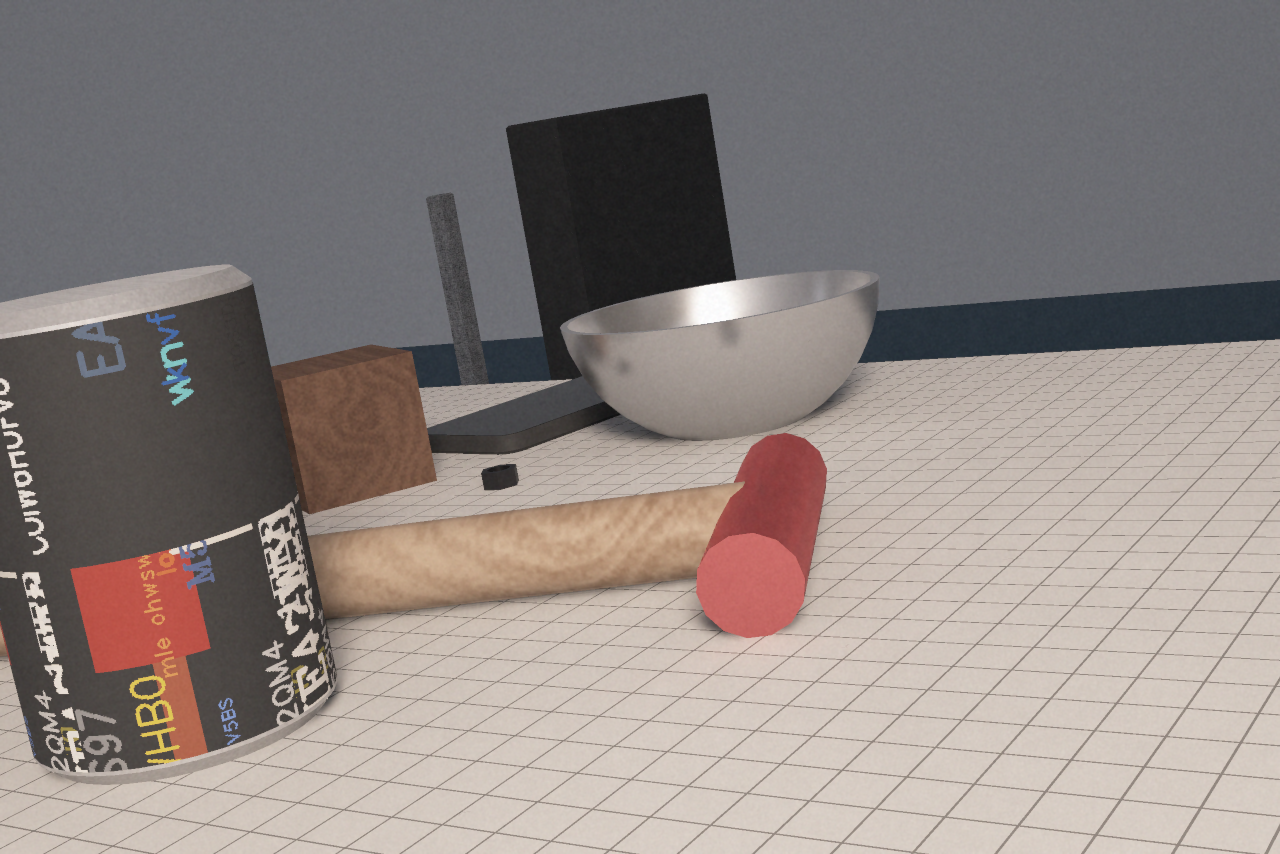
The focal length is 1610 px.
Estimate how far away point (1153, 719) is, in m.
0.309
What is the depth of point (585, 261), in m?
2.895
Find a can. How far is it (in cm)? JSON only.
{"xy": [152, 530], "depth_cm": 35.4}
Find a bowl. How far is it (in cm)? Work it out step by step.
Pixel: (727, 356)
Opposite edges: (588, 383), (869, 336)
Size in the image = √((869 − 588)² + (383 − 336)²) = 285 px
Actual size ≈ 11.0 cm
Distance from the camera = focal length × actual size / size in the image = 1610 × 11.0 / 285 = 62.1 cm
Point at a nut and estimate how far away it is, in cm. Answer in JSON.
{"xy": [500, 477], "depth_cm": 60.6}
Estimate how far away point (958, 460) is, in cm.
53.4
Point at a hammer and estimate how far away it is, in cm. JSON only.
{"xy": [601, 548], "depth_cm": 44.1}
